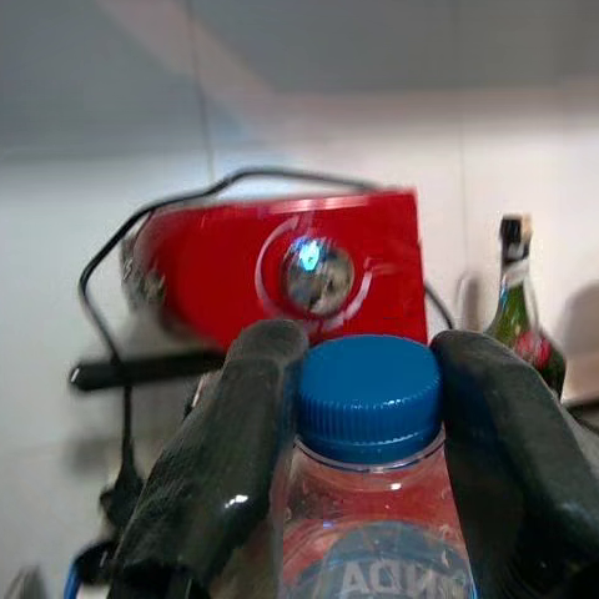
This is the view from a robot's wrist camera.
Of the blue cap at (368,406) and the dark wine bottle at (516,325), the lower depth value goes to the blue cap.
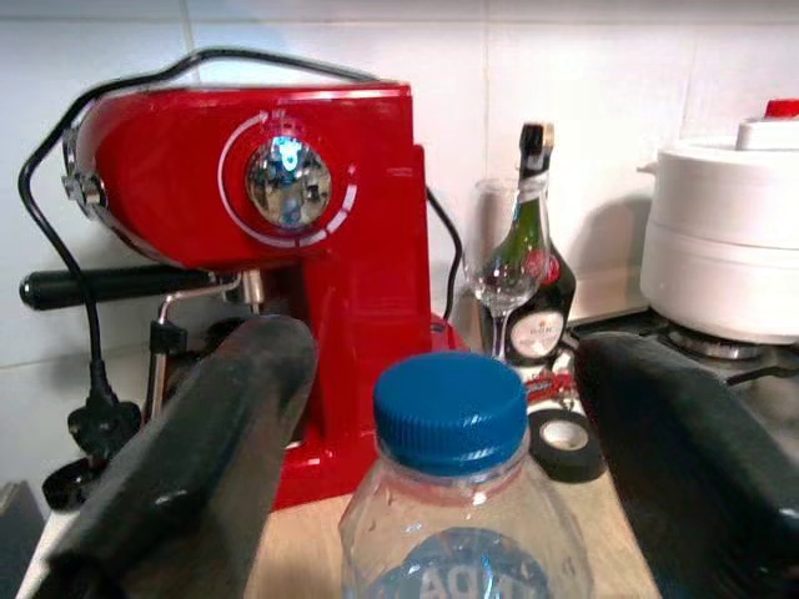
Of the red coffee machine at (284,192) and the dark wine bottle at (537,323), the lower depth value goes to the red coffee machine.
